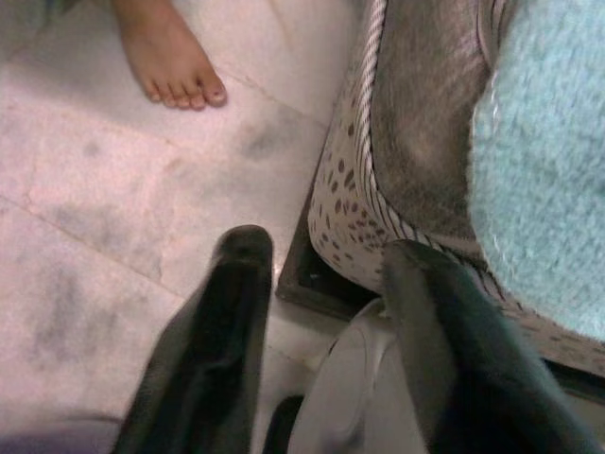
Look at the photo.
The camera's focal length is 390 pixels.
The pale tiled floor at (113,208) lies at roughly 55.0 centimeters from the camera.
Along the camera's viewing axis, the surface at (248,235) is 10.5 centimeters out.
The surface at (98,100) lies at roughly 57.4 centimeters from the camera.
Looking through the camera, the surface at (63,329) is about 51.7 centimeters away.
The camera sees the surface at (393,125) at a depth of 13.2 centimeters.
